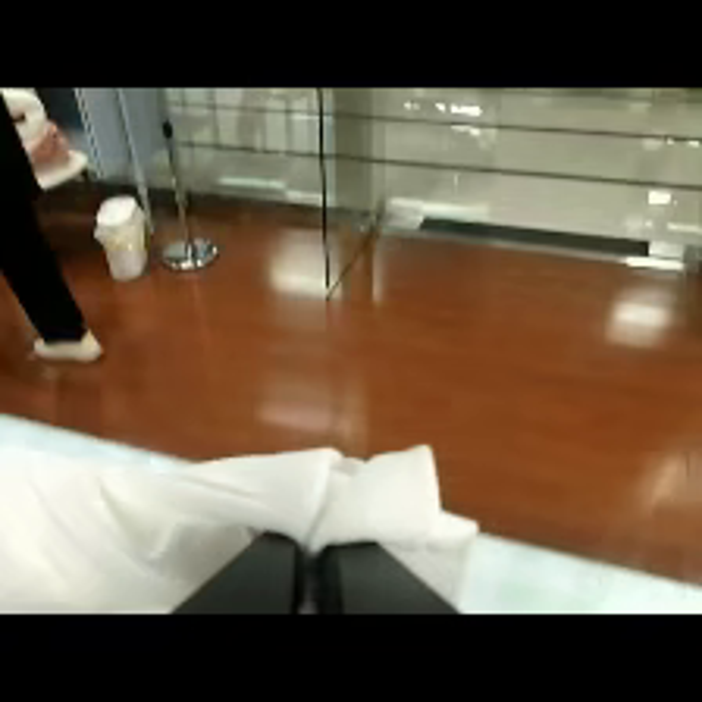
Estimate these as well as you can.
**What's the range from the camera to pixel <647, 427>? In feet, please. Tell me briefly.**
The camera is 6.6 ft from pixel <647, 427>.

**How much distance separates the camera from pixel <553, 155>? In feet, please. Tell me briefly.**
Roughly 8.5 ft.

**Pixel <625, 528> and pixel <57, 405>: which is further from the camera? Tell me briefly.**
The farther one is pixel <57, 405>.

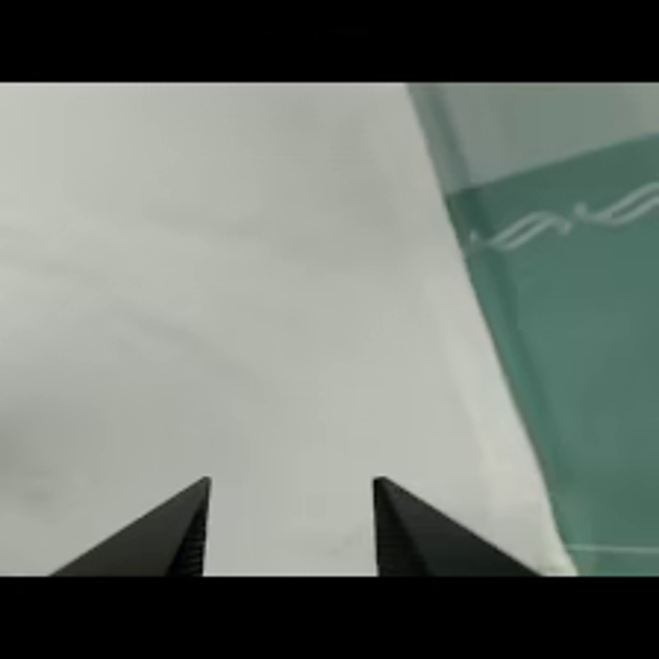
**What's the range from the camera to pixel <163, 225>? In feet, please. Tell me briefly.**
The camera is 1.1 ft from pixel <163, 225>.

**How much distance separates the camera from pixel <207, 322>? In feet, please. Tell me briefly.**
Roughly 1.1 ft.

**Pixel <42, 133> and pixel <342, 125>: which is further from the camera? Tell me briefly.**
The farther one is pixel <42, 133>.

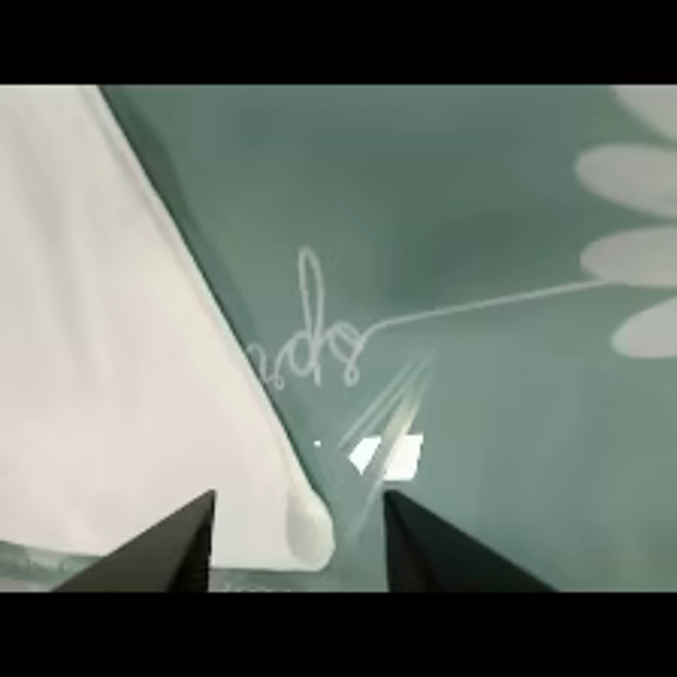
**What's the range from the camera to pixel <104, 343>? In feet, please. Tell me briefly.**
The camera is 0.9 ft from pixel <104, 343>.

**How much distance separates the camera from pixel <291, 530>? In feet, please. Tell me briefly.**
Roughly 1.0 ft.

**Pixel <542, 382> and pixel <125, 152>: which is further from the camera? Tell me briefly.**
The farther one is pixel <125, 152>.

